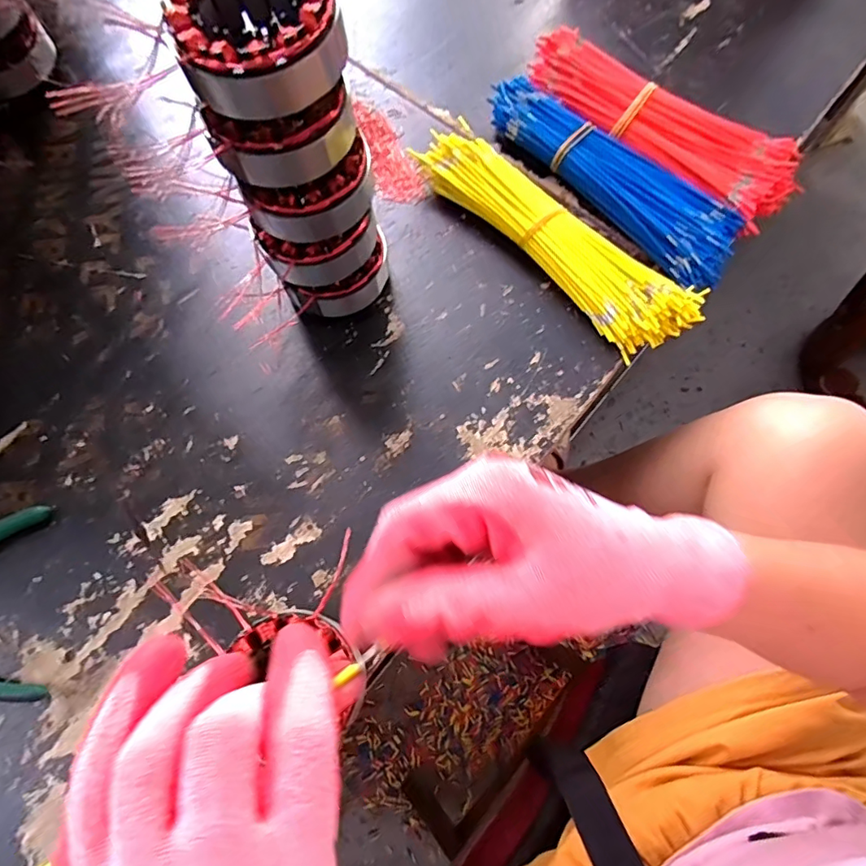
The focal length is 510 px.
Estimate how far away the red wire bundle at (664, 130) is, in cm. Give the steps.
Edges: (547, 32), (784, 204)
True span ≈ 26.3 cm
Span in the image = √((784 − 547)² + (204 − 32)²) = 293 px
Distance = focal length × true span / span in the image = 510 × 26.3 / 293 = 45.8 cm
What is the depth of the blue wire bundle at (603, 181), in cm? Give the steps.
Edges: (490, 102), (731, 257)
True span ≈ 25.1 cm
Span in the image = √((731 − 490)² + (257 − 102)²) = 287 px
Distance = focal length × true span / span in the image = 510 × 25.1 / 287 = 44.6 cm
